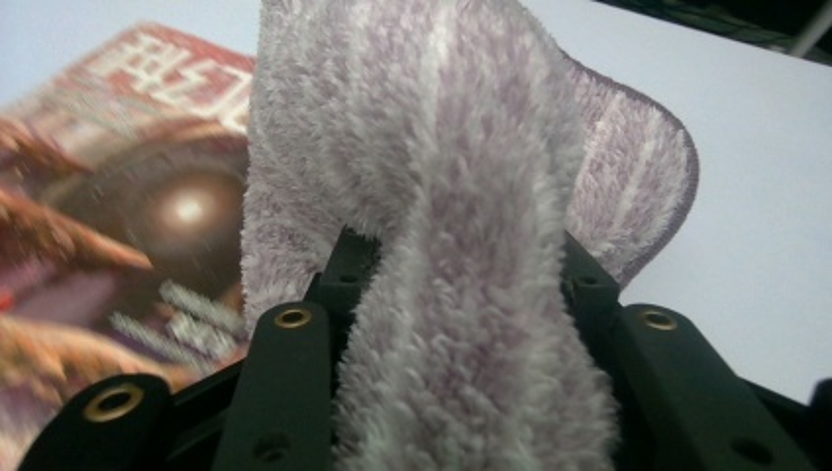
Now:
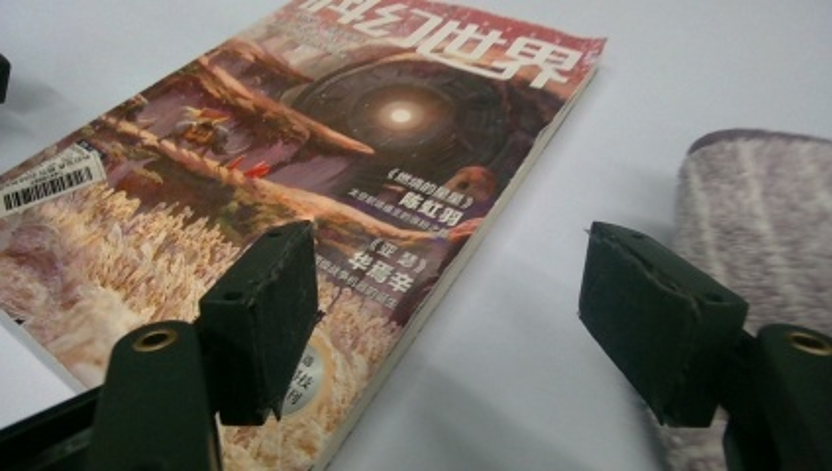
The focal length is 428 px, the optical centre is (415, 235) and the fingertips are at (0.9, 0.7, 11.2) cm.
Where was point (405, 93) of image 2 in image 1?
[199, 180]
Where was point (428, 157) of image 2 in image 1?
[210, 265]
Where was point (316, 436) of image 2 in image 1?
out of view
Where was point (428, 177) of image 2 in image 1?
[206, 291]
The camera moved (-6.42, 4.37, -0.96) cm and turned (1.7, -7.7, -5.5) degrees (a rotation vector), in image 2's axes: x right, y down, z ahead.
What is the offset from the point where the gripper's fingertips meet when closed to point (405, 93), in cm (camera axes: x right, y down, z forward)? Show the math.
Match in image 1: (199, 180)
Lens distortion: small
Without the rotation = (199, 180) rotated by (-1.7, 7.7, 5.5) degrees = (273, 179)
Disparity in x = 273 - 405 = -132 px
Pixels from centre = 273 - 415 = -142 px
Depth = (focal length × move right - pixels from centre × move ahead) / disparity = (428 × (-6.42) - (-142) × (-0.96)) / (-132) = (-2747.76 - 136.32) / (-132) = -2884.08 / (-132) = 21.8 cm
Right of the camera = (x - centre x) × depth / focal length = (405 - 415) × 21.8 / 428 = -0.5 cm
Down from the camera = (y - centre y) × depth / focal length = (93 - 235) × 21.8 / 428 = -7.2 cm
Offset = (right, down, depth) - fingertips = (-0.5, -7.2, 21.8) - (0.9, 0.7, 11.2) = (-1.4, -7.9, 10.6) cm
Between the fingers? no
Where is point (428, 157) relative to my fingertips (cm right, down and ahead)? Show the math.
Match in image 1: (210, 265)
Lens distortion: small
Without the rotation = (210, 265) rotated by (-1.7, 7.7, 5.5) degrees = (274, 260)
Disparity in x = 274 - 428 = -154 px
Pixels from centre = 274 - 415 = -141 px
Depth = (focal length × move right - pixels from centre × move ahead) / disparity = (428 × (-6.42) - (-141) × (-0.96)) / (-154) = (-2747.76 - 135.36) / (-154) = -2883.12 / (-154) = 18.7 cm
Right of the camera = (x - centre x) × depth / focal length = (428 - 415) × 18.7 / 428 = 0.6 cm
Down from the camera = (y - centre y) × depth / focal length = (157 - 235) × 18.7 / 428 = -3.4 cm
Offset = (right, down, depth) - fingertips = (0.6, -3.4, 18.7) - (0.9, 0.7, 11.2) = (-0.3, -4.1, 7.5) cm
Between the fingers? no
